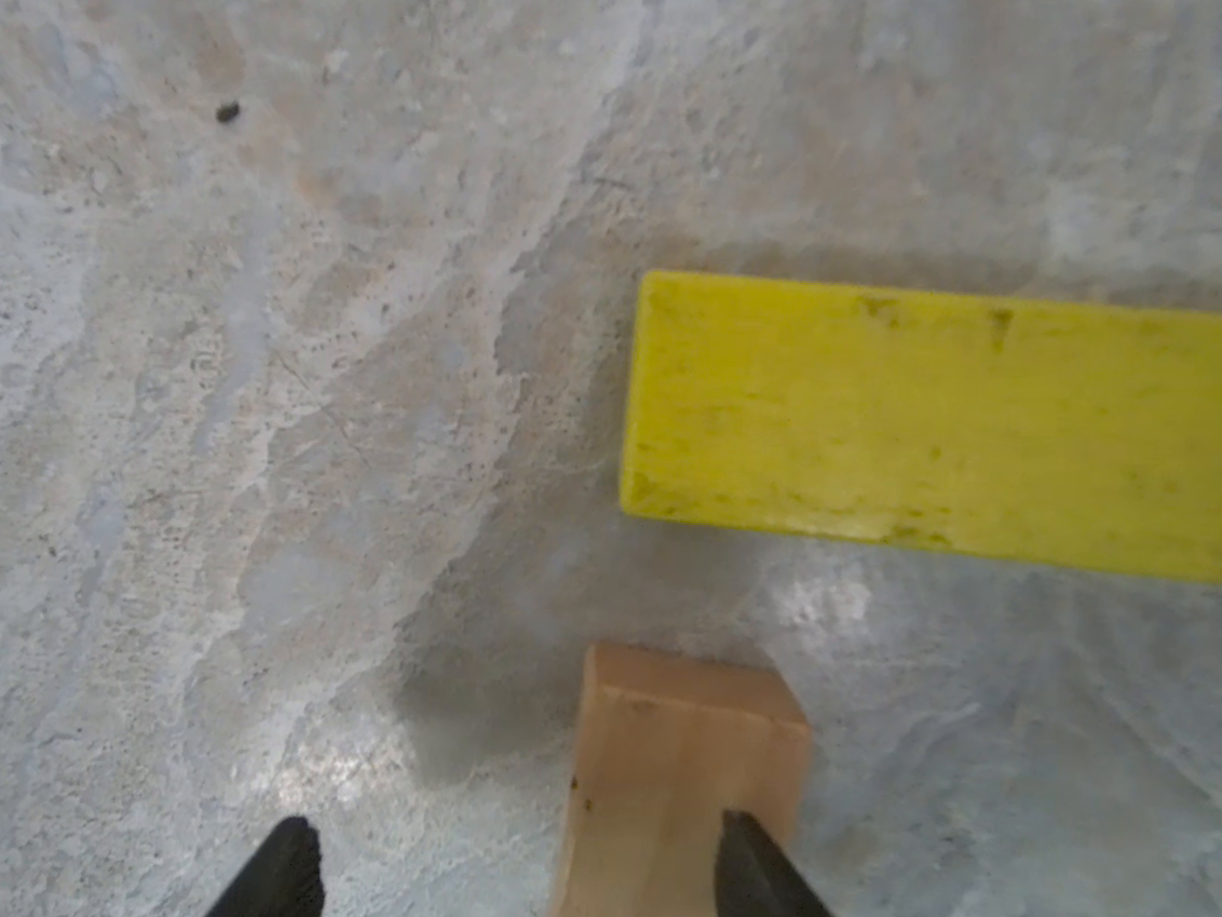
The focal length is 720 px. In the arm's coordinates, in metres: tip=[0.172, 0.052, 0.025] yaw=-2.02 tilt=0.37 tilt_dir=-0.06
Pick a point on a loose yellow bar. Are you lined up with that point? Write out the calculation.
Loose yellow bar: at (1051, 428)
Spot straight below the gripper: (530, 756)
Error right in the image ≈ 0.064 m
Error up in the image ≈ 0.052 m
Image right, in the arm's axes = (cos(yaw), sin(yaw)) = (cos(-2.02), sin(-2.02)) = (-0.434, -0.901)
Image up, in the arm's axes = (-sin(yaw), cos(yaw)) = (0.901, -0.434)
Move = error right × image right + error up × image up = 0.064 × (-0.434, -0.901) + 0.052 × (0.901, -0.434) = (0.019, -0.080) m
Goal = tip + move = (0.172, 0.052) + (0.019, -0.080) = (0.191, -0.028) m
Distance to move = √(0.019² + (-0.080)²) = 0.082 m
Lined up (within 0.02 m)? 0.082 ≥ 0.02, so no
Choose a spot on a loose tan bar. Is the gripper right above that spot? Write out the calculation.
Loose tan bar: at (666, 754)
Spot straight below the gripper: (530, 756)
Error right in the image ≈ 0.020 m
Error up in the image ≈ 0.010 m
Image right, in the arm's axes = (cos(yaw), sin(yaw)) = (cos(-2.02), sin(-2.02)) = (-0.434, -0.901)
Image up, in the arm's axes = (-sin(yaw), cos(yaw)) = (0.901, -0.434)
Move = error right × image right + error up × image up = 0.020 × (-0.434, -0.901) + 0.010 × (0.901, -0.434) = (0.000, -0.022) m
Goal = tip + move = (0.172, 0.052) + (0.000, -0.022) = (0.172, 0.030) m
Distance to move = √(0.000² + (-0.022)²) = 0.022 m
Lined up (within 0.02 m)? 0.022 ≥ 0.02, so no
